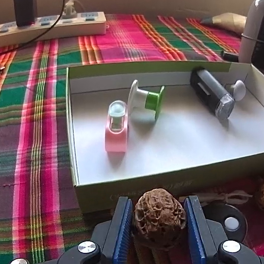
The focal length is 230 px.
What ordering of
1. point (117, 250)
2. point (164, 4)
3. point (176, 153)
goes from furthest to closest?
point (164, 4) > point (176, 153) > point (117, 250)

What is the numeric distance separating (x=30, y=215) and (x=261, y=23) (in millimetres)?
366

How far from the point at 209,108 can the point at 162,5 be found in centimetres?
44.3

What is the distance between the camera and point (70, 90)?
0.244m

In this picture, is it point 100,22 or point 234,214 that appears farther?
point 100,22

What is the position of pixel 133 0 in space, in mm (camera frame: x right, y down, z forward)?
(-5, -347, 534)

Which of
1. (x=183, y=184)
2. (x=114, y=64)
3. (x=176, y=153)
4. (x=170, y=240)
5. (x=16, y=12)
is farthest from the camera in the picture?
(x=16, y=12)

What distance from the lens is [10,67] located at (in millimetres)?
298

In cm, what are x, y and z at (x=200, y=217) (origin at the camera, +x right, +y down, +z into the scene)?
(3.0, 3.8, 9.3)

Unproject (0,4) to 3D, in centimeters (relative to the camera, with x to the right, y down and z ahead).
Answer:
(-34.5, -32.8, 45.2)

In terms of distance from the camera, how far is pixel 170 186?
0.502 ft

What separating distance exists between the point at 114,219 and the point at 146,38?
368 mm

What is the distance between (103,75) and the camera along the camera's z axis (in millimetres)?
243

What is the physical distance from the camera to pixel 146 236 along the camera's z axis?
10.0cm

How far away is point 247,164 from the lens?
162mm

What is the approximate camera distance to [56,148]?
196 millimetres

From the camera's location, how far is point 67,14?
0.384m

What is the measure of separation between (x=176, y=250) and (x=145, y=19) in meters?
0.485

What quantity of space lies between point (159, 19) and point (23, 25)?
305mm

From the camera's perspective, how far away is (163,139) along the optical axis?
0.210m

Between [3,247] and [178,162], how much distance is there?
0.157 meters

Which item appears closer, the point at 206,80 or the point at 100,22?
the point at 206,80

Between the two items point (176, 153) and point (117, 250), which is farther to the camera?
point (176, 153)
